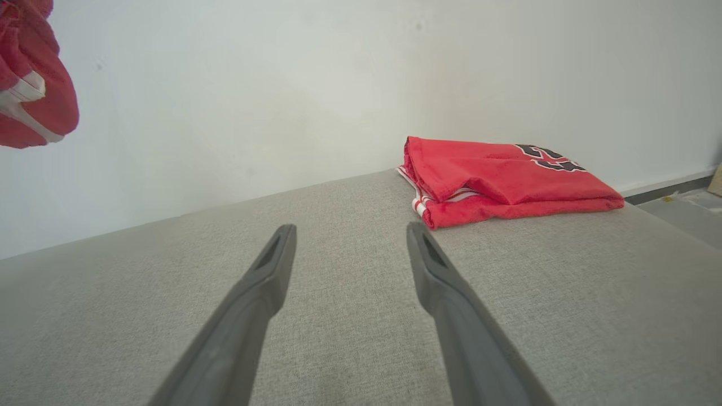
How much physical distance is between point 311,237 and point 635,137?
2.805 feet

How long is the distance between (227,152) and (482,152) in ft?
1.556

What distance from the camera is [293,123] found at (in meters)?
0.546

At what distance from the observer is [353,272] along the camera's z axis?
241mm

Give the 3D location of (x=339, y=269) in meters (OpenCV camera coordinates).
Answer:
(-0.020, 0.039, 0.246)

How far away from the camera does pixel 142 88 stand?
0.480 meters

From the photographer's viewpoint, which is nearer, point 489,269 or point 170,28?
point 489,269

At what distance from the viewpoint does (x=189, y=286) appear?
0.827 ft

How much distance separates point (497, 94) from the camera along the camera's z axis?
0.573 m

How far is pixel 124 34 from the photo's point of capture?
44.1 cm

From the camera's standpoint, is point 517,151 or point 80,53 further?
point 80,53

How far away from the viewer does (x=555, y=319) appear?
0.183 meters

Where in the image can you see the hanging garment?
(34, 96)

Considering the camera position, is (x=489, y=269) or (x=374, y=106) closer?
(x=489, y=269)

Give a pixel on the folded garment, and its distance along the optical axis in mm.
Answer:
(496, 180), 294 mm

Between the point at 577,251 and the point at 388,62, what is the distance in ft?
1.508

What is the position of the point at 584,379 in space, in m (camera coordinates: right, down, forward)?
(0.125, 0.087, 0.150)

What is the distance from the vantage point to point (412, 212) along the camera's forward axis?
1.009 feet

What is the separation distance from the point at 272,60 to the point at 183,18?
0.154 meters
